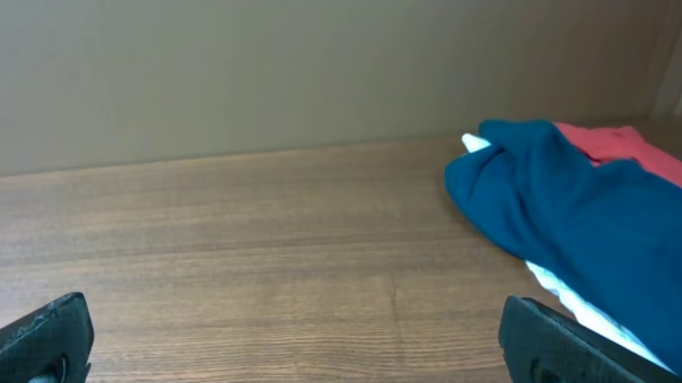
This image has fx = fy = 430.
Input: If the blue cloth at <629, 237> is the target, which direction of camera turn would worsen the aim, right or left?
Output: left
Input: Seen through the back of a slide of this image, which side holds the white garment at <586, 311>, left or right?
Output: left
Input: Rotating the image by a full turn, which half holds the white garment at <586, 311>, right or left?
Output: right
